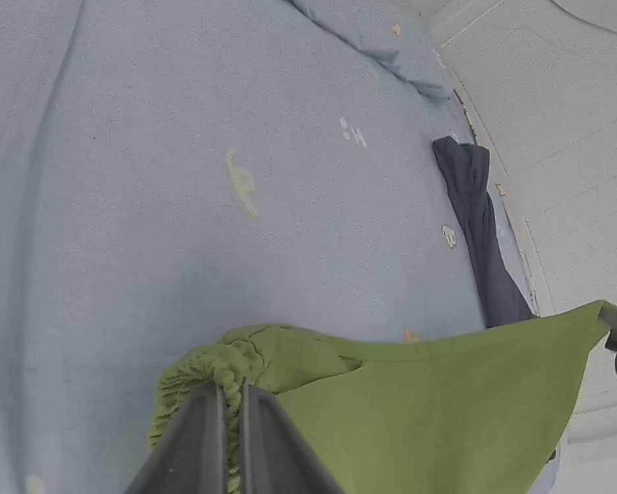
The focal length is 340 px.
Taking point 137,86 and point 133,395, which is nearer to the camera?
point 133,395

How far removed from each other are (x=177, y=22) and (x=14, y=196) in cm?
21.3

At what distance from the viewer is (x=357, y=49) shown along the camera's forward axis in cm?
54.2

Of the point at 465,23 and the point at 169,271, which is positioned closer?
the point at 169,271

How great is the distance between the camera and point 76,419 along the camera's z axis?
116mm

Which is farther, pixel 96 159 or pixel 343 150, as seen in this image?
pixel 343 150

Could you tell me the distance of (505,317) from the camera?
50.2 centimetres

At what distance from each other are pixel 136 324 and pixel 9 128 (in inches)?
4.83

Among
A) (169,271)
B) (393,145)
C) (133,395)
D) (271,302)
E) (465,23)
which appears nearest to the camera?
(133,395)

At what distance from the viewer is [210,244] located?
0.20 m

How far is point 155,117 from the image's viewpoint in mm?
196

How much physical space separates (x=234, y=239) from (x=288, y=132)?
0.13 m

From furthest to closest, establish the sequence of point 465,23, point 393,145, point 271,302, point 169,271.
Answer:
point 465,23 → point 393,145 → point 271,302 → point 169,271

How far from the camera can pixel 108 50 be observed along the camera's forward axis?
0.18 meters

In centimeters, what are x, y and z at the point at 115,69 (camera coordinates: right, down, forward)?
(-12.4, -11.8, 18.3)

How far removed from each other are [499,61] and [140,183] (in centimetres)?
120.0

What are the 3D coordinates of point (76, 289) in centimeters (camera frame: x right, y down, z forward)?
(-10.5, 2.2, 13.3)

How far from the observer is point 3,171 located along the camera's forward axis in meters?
0.12

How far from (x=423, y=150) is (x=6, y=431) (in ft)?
2.02

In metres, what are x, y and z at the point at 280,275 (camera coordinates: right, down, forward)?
(-0.019, 0.019, 0.233)

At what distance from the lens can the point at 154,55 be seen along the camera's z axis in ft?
0.69

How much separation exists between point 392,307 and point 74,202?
27.6 centimetres

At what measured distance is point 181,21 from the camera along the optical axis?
246 millimetres
